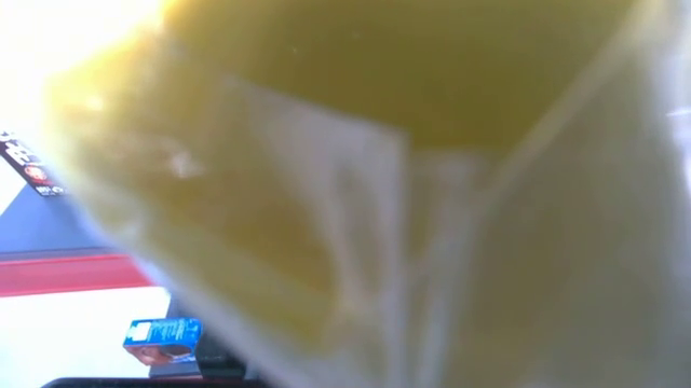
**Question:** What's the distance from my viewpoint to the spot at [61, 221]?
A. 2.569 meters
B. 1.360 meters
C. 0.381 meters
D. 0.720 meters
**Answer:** C

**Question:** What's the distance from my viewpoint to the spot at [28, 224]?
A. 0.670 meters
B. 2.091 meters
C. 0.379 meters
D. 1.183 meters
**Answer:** C

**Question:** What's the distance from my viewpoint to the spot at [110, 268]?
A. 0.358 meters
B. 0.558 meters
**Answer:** A

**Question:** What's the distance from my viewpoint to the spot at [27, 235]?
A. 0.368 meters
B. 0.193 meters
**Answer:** A

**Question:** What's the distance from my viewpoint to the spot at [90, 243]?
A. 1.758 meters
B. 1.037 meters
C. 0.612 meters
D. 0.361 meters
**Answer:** D

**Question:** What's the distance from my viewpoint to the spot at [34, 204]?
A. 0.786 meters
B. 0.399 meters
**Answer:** B

